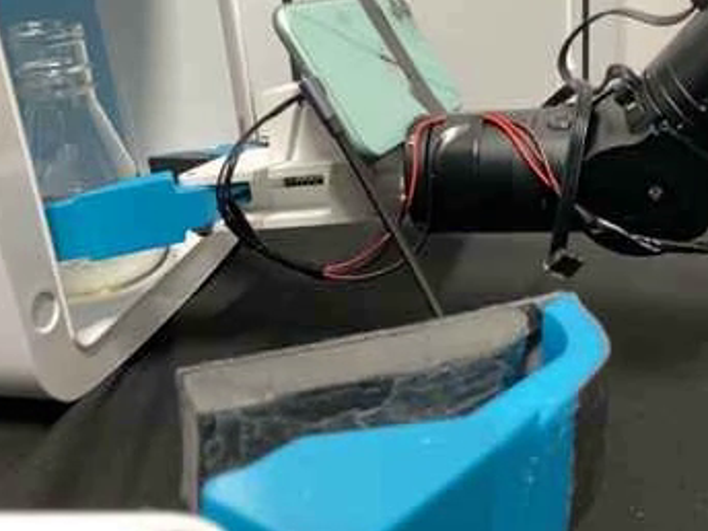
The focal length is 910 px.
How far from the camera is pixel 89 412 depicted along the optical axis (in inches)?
18.18

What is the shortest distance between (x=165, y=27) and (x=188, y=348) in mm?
228

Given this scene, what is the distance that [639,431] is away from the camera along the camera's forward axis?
1.312 feet

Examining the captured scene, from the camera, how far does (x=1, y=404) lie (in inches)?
18.77

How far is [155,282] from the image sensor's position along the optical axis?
53.2cm

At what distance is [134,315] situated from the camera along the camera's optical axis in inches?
20.12

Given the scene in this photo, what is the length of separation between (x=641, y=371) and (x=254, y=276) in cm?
25.0

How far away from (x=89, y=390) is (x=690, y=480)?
0.288 metres

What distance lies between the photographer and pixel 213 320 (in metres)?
0.536

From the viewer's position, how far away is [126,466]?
0.421 m

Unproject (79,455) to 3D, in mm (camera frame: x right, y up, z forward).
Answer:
(-121, -84, 431)

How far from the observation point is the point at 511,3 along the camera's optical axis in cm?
63.8

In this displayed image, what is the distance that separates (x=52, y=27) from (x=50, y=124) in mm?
52

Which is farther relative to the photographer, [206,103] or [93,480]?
[206,103]

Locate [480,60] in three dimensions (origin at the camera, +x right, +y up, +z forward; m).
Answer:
(0.091, 0.148, 0.651)

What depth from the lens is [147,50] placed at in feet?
2.037

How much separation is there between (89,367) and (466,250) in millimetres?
239

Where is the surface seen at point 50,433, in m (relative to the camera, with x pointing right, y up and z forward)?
(-0.140, -0.077, 0.451)
